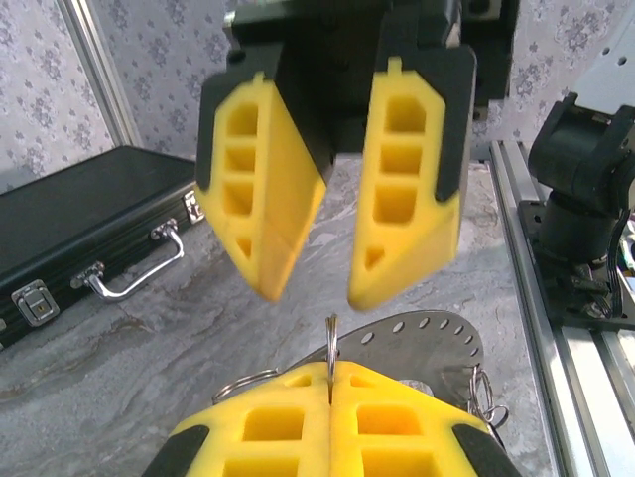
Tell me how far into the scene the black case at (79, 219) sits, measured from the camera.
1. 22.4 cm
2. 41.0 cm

2. 41.0 cm

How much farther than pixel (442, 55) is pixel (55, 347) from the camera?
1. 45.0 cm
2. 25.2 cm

2. 25.2 cm

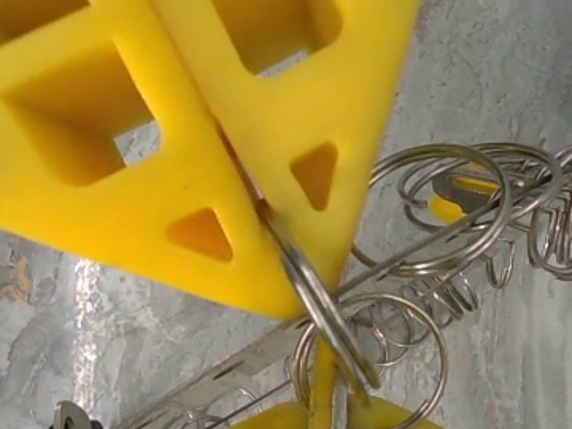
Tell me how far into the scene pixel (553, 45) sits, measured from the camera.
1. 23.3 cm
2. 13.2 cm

1. 23.3 cm

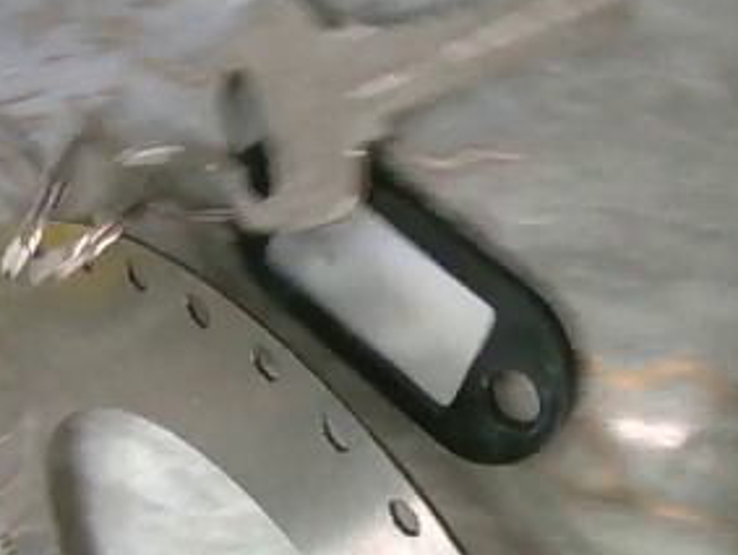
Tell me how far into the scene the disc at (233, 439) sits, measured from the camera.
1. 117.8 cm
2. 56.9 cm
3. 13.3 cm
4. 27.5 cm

3. 13.3 cm

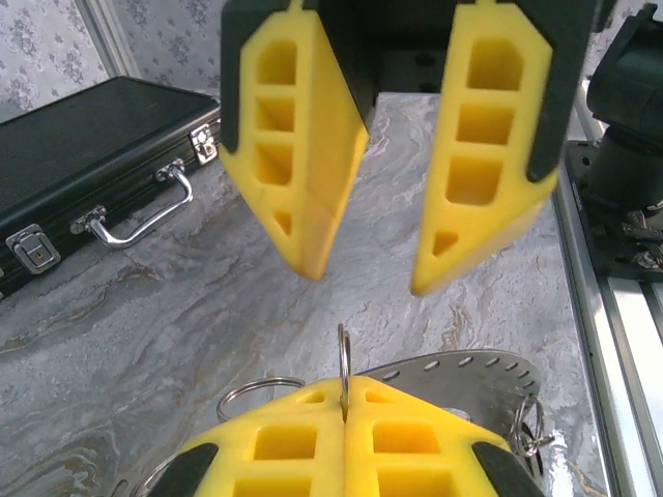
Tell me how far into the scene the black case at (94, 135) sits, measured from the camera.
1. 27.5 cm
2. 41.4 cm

2. 41.4 cm

